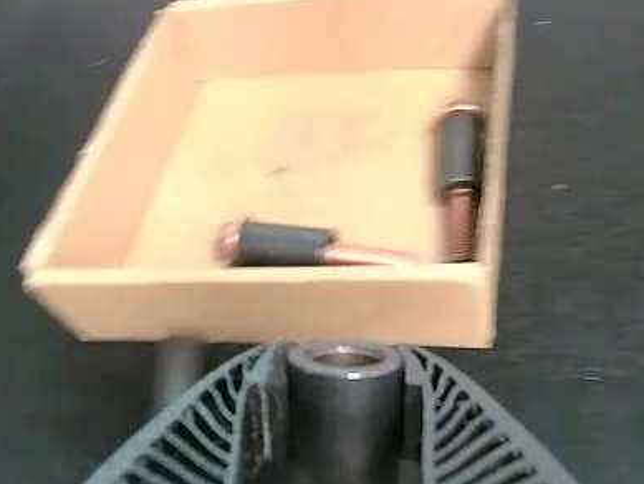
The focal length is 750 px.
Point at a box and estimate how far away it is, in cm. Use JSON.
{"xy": [275, 108], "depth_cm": 34.0}
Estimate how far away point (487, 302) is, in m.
0.235
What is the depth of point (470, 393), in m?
0.115
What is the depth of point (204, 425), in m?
0.110
